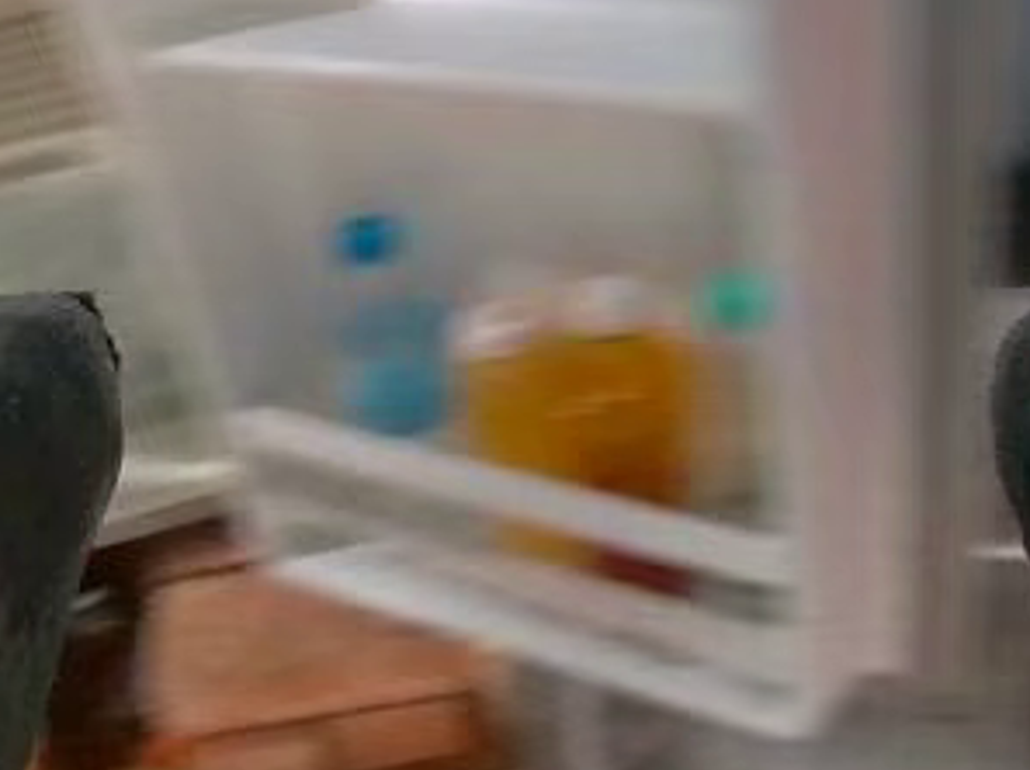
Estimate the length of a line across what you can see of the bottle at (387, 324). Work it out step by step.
Real size: about 5.4 cm
Opposite edges: (343, 325), (443, 323)
Size in pixels = sqrt((443 - 343)^2 + (325 - 323)^2) = 100 px
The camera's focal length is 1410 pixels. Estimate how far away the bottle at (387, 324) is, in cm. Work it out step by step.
Depth = focal length * real size / size in pixels = 1410 * 5.4 / 100 = 76.1 cm
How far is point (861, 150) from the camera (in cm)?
53.7
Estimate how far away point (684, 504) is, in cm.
68.7
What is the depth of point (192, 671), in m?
0.94
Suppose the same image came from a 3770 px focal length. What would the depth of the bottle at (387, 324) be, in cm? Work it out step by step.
Depth = focal length * real size / size in pixels = 3770 * 5.4 / 100 = 203.6 cm
